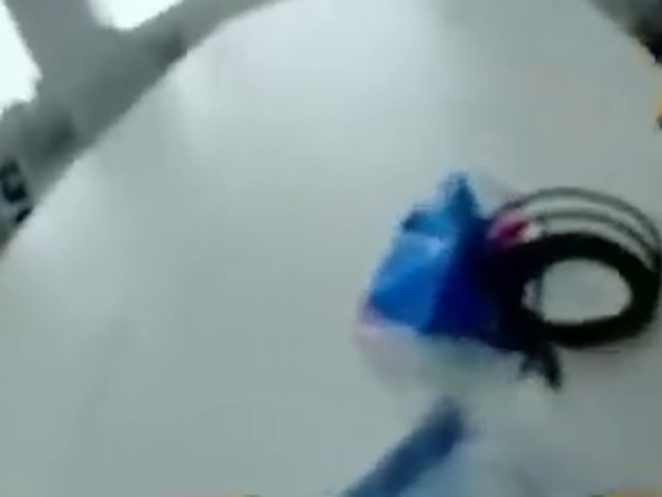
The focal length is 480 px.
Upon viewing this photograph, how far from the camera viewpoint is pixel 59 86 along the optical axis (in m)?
1.318

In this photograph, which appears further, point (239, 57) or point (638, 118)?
point (239, 57)

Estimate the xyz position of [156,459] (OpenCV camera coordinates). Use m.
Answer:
(-0.130, 0.144, 0.301)

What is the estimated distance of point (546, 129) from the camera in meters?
0.405

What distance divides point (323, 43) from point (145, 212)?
51.9cm

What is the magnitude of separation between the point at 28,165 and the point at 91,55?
29.14 inches

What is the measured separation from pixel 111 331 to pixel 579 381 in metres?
0.419

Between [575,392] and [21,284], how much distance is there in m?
0.798

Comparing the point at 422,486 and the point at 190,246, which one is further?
the point at 190,246

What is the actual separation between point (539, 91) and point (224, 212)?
1.198ft

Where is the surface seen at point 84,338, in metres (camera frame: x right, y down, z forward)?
(-0.269, 0.087, 0.460)

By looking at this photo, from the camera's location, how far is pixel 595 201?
31.1 cm

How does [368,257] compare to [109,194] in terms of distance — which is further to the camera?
[109,194]

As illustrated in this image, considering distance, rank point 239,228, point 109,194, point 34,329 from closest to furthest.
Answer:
point 239,228, point 34,329, point 109,194

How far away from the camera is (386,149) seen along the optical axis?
1.569 feet

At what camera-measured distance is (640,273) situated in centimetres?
24.2

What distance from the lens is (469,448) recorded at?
0.216m

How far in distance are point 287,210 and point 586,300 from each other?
0.960 feet

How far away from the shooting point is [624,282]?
0.252m

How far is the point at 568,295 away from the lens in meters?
0.265

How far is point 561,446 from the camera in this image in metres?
0.200

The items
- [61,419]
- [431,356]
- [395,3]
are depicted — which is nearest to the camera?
[431,356]

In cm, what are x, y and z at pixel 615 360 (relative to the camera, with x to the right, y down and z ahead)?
(15.3, 5.9, 22.0)
